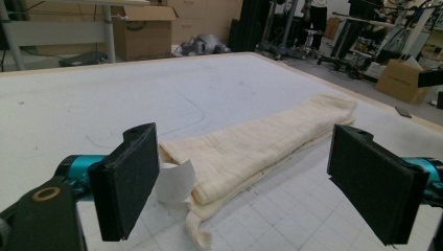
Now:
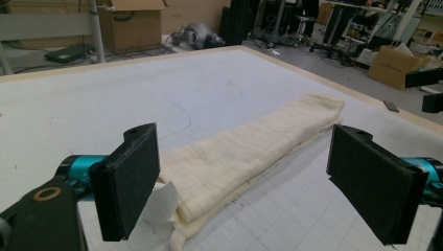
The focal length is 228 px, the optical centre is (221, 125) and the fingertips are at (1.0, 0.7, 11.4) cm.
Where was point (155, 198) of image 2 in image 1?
[171, 175]
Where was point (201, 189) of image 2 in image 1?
[216, 175]
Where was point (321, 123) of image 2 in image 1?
[334, 121]
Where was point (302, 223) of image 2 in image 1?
[317, 213]
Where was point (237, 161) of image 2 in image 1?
[251, 151]
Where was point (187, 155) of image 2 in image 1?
[202, 143]
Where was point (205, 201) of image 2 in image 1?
[220, 185]
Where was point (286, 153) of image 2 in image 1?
[299, 147]
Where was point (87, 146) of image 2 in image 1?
[103, 133]
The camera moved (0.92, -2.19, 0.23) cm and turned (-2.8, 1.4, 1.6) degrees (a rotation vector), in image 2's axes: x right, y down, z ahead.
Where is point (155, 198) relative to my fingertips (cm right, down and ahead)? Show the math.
In image 1: (171, 175)
Lens distortion: small
Corrected for the turn = (171, 175) rotated by (2.8, -1.4, -1.6) degrees = (167, 165)
Disparity in y = 165 − 198 = -33 px
Pixels from centre = 165 − 125 = 40 px
Depth = (focal length × move down − pixels from centre × move ahead) / disparity = (228 × (-2.19) − 40 × 0.23) / (-33) = (-499.32 − 9.2) / (-33) = -508.52 / (-33) = 15.4 cm
Right of the camera = (x − centre x) × depth / focal length = (155 − 221) × 15.4 / 228 = -4.5 cm
Down from the camera = (y − centre y) × depth / focal length = (198 − 125) × 15.4 / 228 = 4.9 cm
From the fingertips = (right, down, depth) − fingertips = (-4.5, 4.9, 15.4) − (1.0, 0.7, 11.4) = (-5.5, 4.2, 4.0) cm
Would closing now pinch that exact spot? no
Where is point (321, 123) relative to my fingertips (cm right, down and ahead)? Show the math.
In image 1: (334, 121)
Lens distortion: small
Corrected for the turn = (334, 121) rotated by (2.8, -1.4, -1.6) degrees = (327, 107)
Disparity in y = 107 − 123 = -16 px
Pixels from centre = 107 − 125 = -18 px
Depth = (focal length × move down − pixels from centre × move ahead) / disparity = (228 × (-2.19) − (-18) × 0.23) / (-16) = (-499.32 − (-4.14)) / (-16) = -495.18 / (-16) = 30.9 cm
Right of the camera = (x − centre x) × depth / focal length = (321 − 221) × 30.9 / 228 = 13.6 cm
Down from the camera = (y − centre y) × depth / focal length = (123 − 125) × 30.9 / 228 = -0.3 cm
From the fingertips = (right, down, depth) − fingertips = (13.6, -0.3, 30.9) − (1.0, 0.7, 11.4) = (12.6, -1.0, 19.5) cm
Would closing now pinch that exact spot? no
